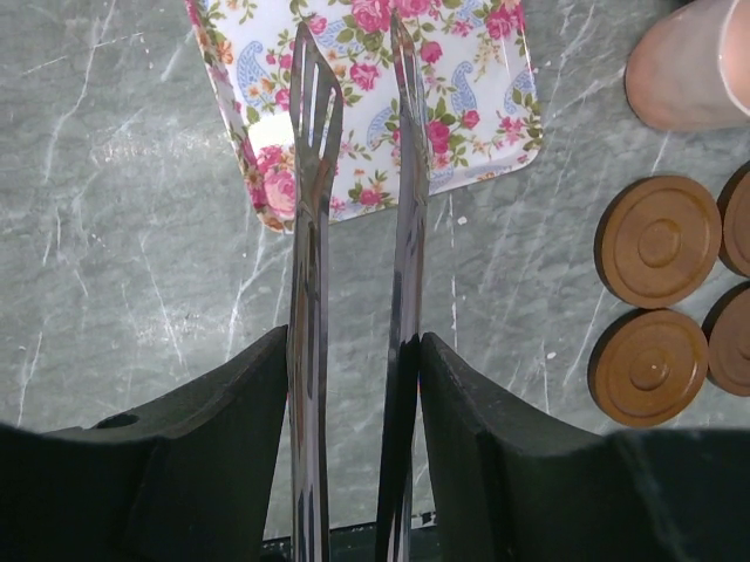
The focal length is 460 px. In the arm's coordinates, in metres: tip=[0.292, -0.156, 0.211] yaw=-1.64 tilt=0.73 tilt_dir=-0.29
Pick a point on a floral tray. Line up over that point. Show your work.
Floral tray: at (485, 125)
Where the gripper would land: (317, 261)
Offset right in the image: about 0.124 m
Offset up in the image: about 0.100 m
Image right, in the arm's axes = (cos(yaw), sin(yaw)) = (cos(-1.64), sin(-1.64)) = (-0.069, -0.998)
Image up, in the arm's axes = (-sin(yaw), cos(yaw)) = (0.998, -0.069)
Move = offset right * image right + offset up * image up = 0.124 * (-0.069, -0.998) + 0.100 * (0.998, -0.069) = (0.091, -0.131) m
Goal = tip + move = (0.292, -0.156) + (0.091, -0.131) = (0.383, -0.287) m
Length of the move = sqrt(0.091^2 + (-0.131)^2) = 0.160 m
Lined up to begin with (within 0.02 m)? 0.160 >= 0.02, so no
